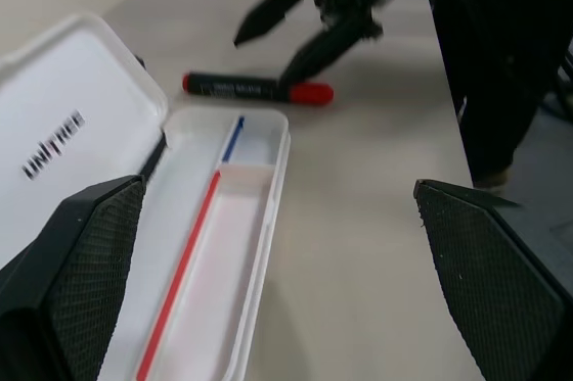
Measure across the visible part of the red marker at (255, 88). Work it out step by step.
Actual size ≈ 12.3 cm
Edge pixels: (182, 82), (332, 95)
Apparent size = √((332 − 182)² + (95 − 82)²) = 151 px
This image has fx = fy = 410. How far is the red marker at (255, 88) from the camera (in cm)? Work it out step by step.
Depth = focal length × actual size / apparent size = 410 × 12.3 / 151 = 33.4 cm
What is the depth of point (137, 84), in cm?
27.8
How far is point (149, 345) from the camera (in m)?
0.172
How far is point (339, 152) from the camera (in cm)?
27.1
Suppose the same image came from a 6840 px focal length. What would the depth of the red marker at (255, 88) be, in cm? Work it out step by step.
Depth = focal length × actual size / apparent size = 6840 × 12.3 / 151 = 557.2 cm
